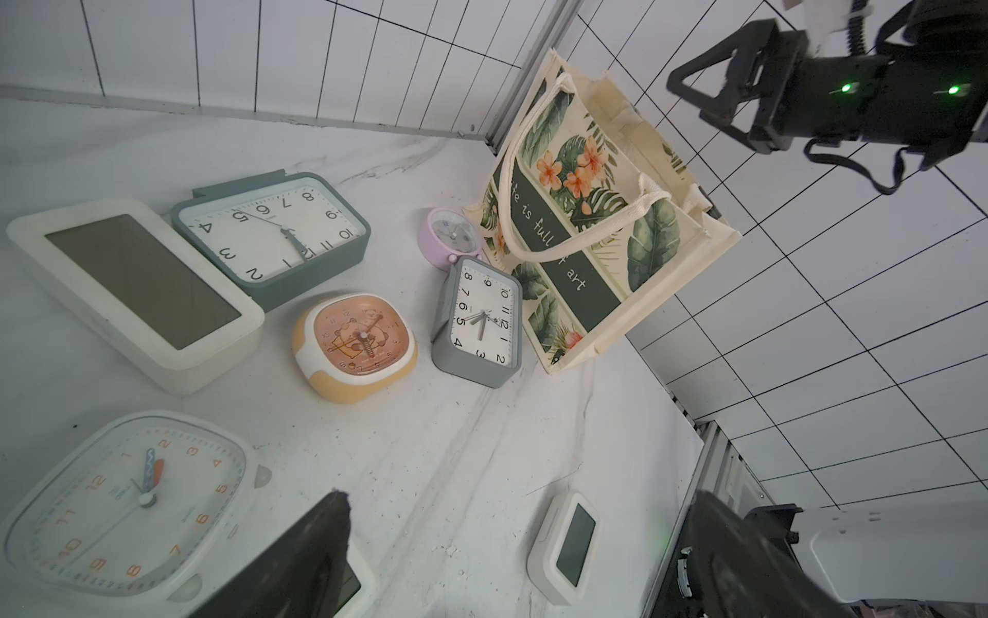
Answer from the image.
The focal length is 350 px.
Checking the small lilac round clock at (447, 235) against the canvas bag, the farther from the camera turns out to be the small lilac round clock.
